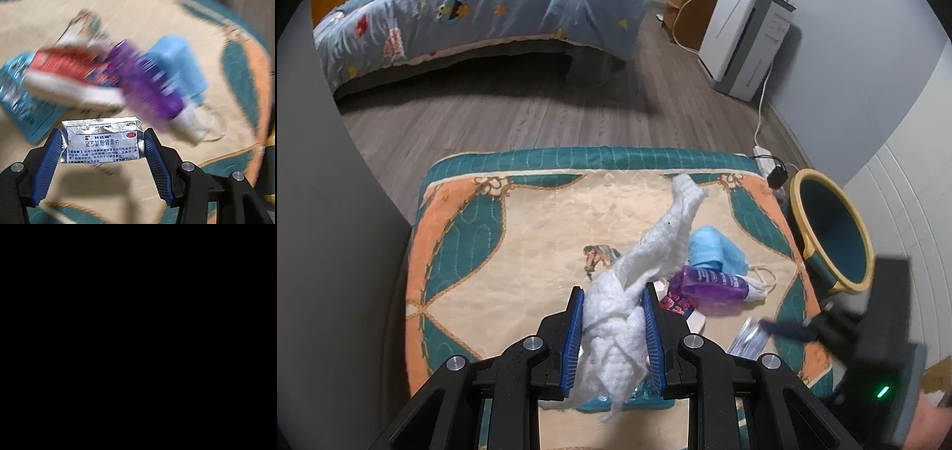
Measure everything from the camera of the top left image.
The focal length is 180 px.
Input: How far away from the viewer does pixel x=140, y=209 sit?
Output: 15.2 centimeters
Input: Can you tell how far pixel x=15, y=18 is from the camera?
Output: 18.6 centimeters
Input: Checking: how far is the blue blister pack located at x=18, y=97 from my camera right now?
Output: 15.4 centimeters
Input: Say how far the silver foil medicine packet located at x=102, y=143 is from the blue blister pack located at x=18, y=97.
Output: 11.2 centimeters
Input: Checking: how far is the purple tube located at x=145, y=80 from my camera right now?
Output: 16.2 centimeters
